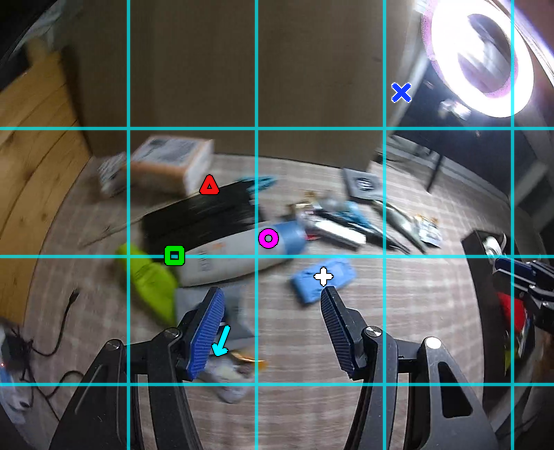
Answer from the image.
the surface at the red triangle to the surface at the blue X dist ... 12.7 inches
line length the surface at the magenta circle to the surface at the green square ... 4.1 inches
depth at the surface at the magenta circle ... 8.4 inches
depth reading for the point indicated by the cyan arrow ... 6.3 inches
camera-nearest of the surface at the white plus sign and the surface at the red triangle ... The surface at the white plus sign
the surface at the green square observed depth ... 8.3 inches
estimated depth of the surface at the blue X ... 8.9 inches
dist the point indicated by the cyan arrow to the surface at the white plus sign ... 5.3 inches
